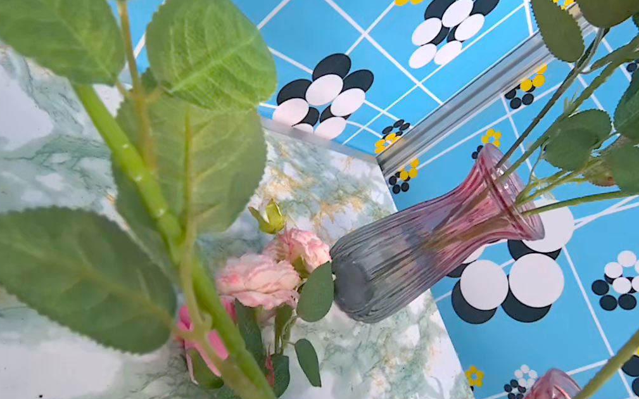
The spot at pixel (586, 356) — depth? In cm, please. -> Around 62 cm.
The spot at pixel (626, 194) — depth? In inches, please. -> Around 12 in.
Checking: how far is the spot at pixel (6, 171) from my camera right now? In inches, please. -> Around 11 in.
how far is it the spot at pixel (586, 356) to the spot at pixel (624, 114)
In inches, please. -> Around 18 in.
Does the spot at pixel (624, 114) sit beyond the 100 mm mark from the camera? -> Yes.
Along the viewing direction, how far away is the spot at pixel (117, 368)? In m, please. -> Around 0.28 m.
